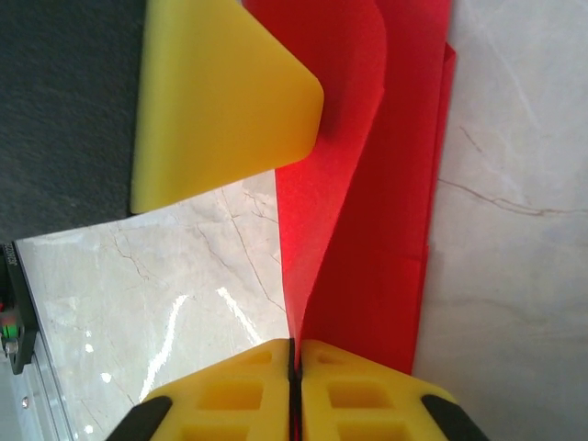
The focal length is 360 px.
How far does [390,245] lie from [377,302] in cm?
1.4

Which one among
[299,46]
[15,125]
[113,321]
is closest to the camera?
[15,125]

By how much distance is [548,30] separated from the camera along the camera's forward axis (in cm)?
6.3

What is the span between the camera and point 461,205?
0.07 meters

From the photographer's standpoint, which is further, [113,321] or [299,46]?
[113,321]

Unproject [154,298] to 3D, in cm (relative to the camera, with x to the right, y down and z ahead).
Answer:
(-6.1, 3.4, 16.2)

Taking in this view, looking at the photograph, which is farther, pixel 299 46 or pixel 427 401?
pixel 299 46

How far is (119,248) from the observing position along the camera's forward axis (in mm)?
187

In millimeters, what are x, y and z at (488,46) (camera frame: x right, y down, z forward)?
(38, -34, 69)

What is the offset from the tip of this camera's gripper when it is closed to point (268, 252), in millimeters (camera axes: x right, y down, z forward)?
(-8, -26, 19)

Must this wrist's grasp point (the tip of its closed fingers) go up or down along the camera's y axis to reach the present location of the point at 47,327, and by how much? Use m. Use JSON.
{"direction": "down", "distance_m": 0.049}

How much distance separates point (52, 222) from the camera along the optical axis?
5.0 centimetres

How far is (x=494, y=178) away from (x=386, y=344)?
0.139ft

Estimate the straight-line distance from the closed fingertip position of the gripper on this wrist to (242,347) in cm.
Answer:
3.4

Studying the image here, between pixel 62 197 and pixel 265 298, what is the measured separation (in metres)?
0.07

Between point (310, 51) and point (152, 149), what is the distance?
0.06 meters

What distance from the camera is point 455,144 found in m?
0.07

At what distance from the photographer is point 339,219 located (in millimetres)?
87

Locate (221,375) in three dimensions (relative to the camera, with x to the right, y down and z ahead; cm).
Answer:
(-1.3, 3.0, 7.1)

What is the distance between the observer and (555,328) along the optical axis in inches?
2.47

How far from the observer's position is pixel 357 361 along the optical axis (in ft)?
0.25

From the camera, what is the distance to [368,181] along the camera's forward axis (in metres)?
0.08

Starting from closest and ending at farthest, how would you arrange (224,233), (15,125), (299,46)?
(15,125) → (299,46) → (224,233)

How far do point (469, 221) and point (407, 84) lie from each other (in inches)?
1.24

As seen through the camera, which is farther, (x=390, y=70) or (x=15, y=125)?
(x=390, y=70)

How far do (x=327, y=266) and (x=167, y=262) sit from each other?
89 mm

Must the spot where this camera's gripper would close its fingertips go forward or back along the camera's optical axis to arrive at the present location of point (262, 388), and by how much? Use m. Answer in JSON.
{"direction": "back", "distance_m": 0.025}
